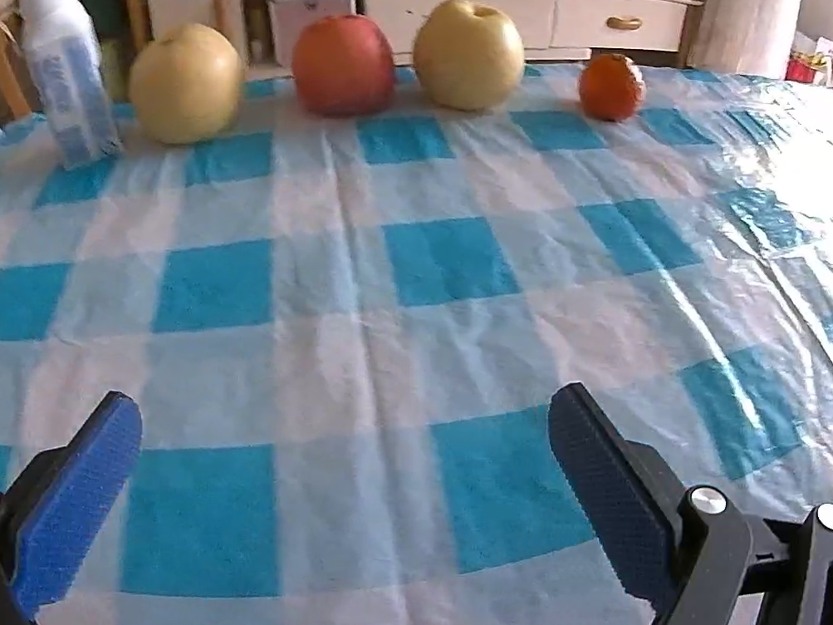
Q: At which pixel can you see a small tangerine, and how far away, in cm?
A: (611, 87), 31.8 centimeters
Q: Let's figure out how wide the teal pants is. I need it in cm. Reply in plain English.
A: I can't tell, because I don't see any teal pants.
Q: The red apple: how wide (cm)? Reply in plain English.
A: The physical width of the red apple comes out to 6.9 centimeters.
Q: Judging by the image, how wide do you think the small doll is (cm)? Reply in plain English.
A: I can't see the small doll here.
